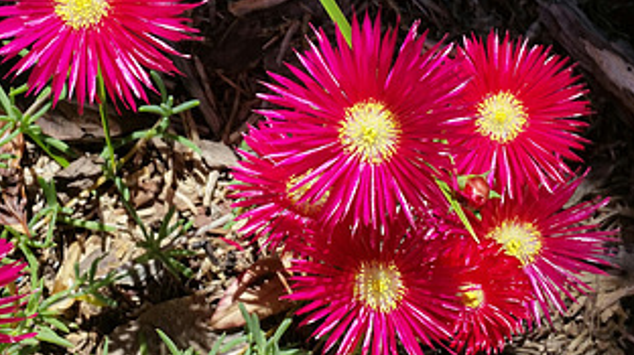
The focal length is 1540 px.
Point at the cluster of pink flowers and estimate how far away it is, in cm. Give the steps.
Location: (423, 191)
Opposite edges: (244, 155), (610, 236)
Size in the image = sqrt((610 - 244)^2 + (236 - 155)^2) = 375 px
Real size ≈ 10.1 cm
Distance from the camera = focal length * real size / size in the image = 1540 * 10.1 / 375 = 41.5 cm
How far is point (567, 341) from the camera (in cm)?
50.2
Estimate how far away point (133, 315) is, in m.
0.478
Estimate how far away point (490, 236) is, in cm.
43.4
